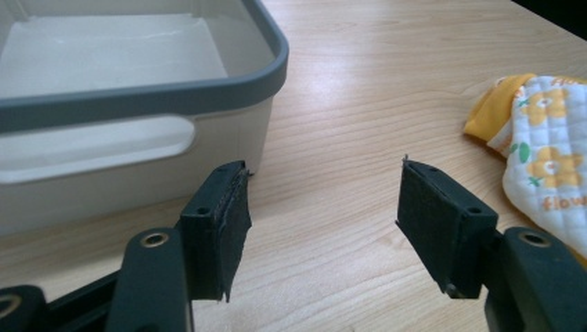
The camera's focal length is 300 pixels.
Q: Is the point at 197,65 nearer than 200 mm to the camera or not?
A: no
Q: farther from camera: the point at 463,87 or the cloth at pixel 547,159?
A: the point at 463,87
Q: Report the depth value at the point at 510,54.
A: 406 mm
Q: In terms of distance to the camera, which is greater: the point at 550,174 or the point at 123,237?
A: the point at 550,174
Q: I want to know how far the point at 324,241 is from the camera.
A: 187 mm
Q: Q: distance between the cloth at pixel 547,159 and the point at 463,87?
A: 152 mm
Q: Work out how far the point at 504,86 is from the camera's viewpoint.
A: 247 mm
